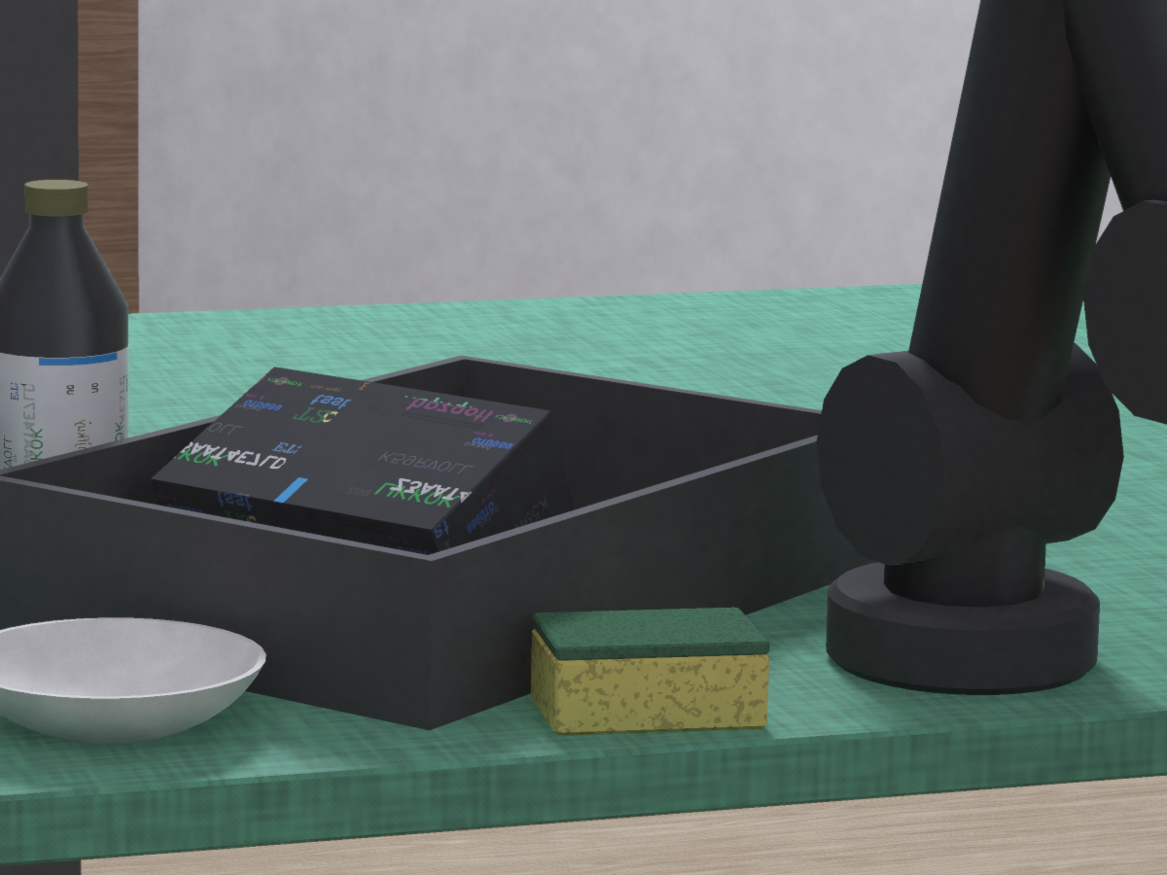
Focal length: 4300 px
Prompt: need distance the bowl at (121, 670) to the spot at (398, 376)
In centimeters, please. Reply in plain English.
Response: Just about 38 cm.

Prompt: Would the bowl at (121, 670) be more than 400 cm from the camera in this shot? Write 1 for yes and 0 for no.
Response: 0

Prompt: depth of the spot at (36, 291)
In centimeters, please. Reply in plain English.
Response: Its depth is about 204 cm.

